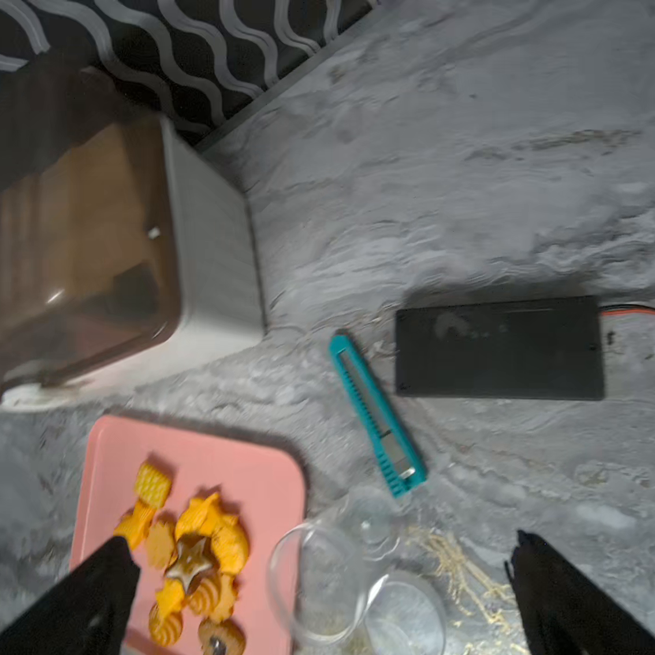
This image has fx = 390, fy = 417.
The horizontal offset in the image from the tool tip to the pink tray near (257, 480) is 2.8 inches left.
The along-axis distance from the fingertips to the pink tray near (257, 480) works out to 8.9 inches.
